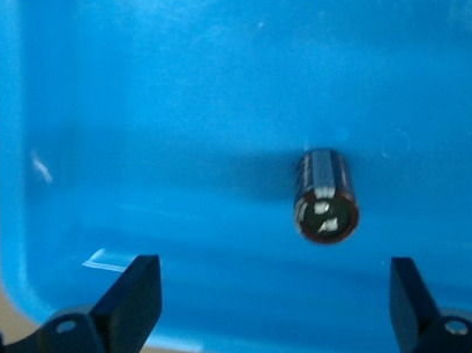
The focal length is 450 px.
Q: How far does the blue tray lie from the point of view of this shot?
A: Approx. 22.7 cm.
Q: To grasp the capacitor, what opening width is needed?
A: Approx. 2.7 cm.
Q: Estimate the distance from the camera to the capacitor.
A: Approx. 19.9 cm.
